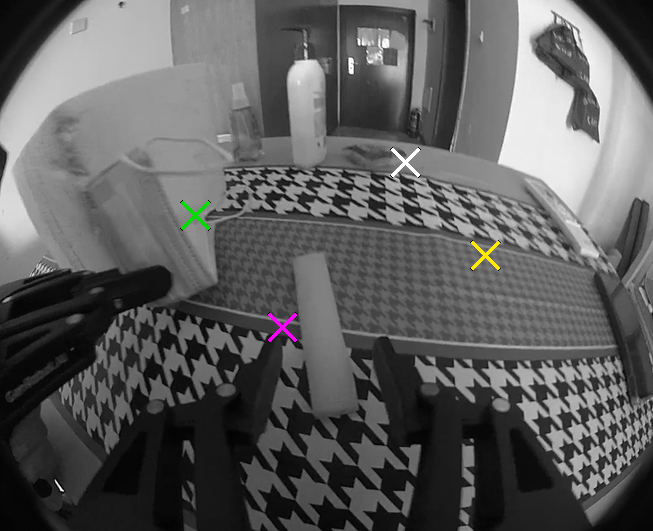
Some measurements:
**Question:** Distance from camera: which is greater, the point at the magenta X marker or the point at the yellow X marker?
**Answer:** The point at the yellow X marker

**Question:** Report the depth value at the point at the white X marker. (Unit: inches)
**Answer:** Around 12.8 in

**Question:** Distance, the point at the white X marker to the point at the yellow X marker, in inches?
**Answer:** Around 8.0 in

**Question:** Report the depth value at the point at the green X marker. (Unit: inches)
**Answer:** Around 8.3 in

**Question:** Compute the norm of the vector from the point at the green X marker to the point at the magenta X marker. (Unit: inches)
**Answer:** Around 5.9 in

